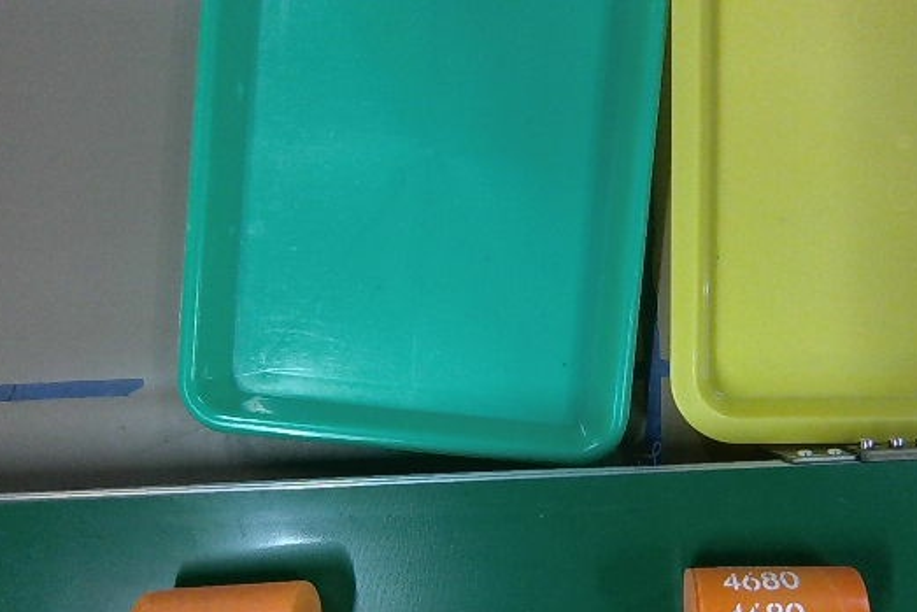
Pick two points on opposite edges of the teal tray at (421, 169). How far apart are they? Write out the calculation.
Actual size ≈ 25.0 cm
Opposite edges: (191, 202), (644, 232)
Size in the image = √((644 − 191)² + (232 − 202)²) = 454 px
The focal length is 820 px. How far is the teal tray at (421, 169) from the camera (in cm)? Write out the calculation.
Depth = focal length × actual size / size in the image = 820 × 25.0 / 454 = 45.2 cm
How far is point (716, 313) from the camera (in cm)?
46.3
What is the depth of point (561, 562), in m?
0.411
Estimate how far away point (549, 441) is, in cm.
45.8
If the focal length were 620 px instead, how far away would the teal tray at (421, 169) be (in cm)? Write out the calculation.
Depth = focal length × actual size / size in the image = 620 × 25.0 / 454 = 34.1 cm
